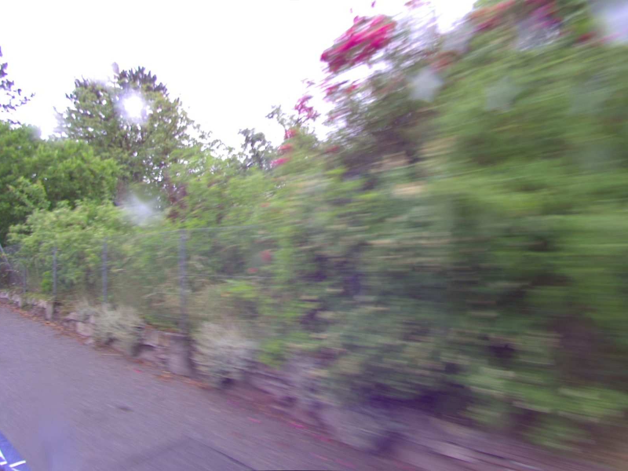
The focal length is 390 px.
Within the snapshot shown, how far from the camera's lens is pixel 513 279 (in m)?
2.12

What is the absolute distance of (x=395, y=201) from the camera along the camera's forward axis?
2732 mm

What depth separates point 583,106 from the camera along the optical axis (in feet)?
7.22

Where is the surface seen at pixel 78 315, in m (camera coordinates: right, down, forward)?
(-7.06, 2.33, 11.44)

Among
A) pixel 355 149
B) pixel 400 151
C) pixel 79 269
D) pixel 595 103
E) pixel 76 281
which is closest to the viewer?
pixel 595 103

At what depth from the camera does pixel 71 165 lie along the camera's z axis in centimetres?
1084

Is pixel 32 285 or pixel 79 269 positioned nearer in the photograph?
pixel 79 269

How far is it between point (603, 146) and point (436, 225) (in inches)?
36.3

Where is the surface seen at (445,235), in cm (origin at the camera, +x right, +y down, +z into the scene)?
(83, 0, 252)

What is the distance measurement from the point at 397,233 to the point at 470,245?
521 millimetres

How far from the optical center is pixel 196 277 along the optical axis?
5794 mm

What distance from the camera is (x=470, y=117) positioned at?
2.90 meters

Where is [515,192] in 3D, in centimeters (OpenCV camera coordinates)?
(90, -19, 179)

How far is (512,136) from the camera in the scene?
2.32 metres

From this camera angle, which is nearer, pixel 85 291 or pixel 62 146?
pixel 85 291

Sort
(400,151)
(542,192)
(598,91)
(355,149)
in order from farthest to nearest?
(355,149)
(400,151)
(598,91)
(542,192)

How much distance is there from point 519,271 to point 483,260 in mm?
233

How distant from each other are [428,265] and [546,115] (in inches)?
45.4

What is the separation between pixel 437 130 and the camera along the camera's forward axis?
331 centimetres

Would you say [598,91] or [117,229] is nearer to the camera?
[598,91]

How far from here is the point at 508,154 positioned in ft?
7.99

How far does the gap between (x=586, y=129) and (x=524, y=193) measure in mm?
746

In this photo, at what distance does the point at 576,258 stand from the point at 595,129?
721mm
